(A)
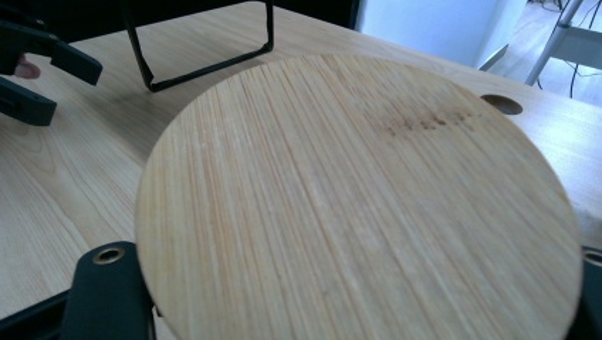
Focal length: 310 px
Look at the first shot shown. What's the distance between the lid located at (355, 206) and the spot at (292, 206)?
0.5 inches
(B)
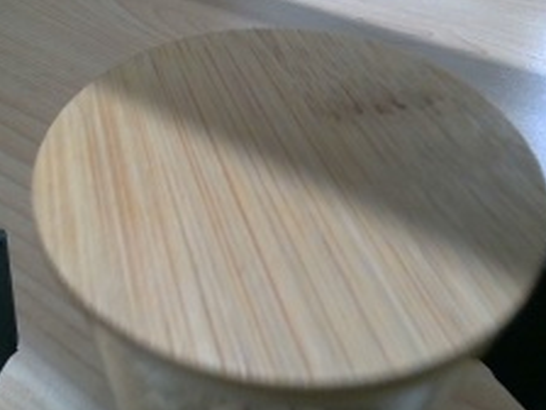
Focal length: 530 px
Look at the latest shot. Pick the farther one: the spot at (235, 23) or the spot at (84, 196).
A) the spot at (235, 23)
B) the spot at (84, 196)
A
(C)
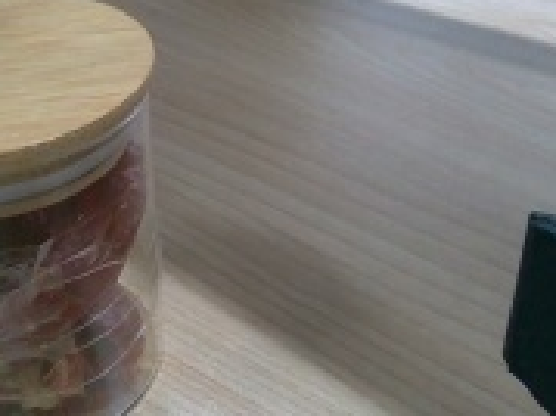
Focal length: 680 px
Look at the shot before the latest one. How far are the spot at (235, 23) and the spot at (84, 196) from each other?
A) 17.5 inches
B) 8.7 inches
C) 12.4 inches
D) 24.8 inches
B
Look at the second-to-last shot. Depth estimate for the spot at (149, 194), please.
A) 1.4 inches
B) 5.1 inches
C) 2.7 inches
C
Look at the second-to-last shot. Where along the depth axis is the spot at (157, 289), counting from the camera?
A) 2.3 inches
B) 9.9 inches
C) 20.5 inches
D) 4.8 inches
A
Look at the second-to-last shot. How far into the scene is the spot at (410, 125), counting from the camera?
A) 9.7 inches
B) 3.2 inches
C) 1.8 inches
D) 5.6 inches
B
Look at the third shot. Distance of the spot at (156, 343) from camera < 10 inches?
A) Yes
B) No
A
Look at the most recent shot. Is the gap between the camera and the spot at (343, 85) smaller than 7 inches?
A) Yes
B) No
B
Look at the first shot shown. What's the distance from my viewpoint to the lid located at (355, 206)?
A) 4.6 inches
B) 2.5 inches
B
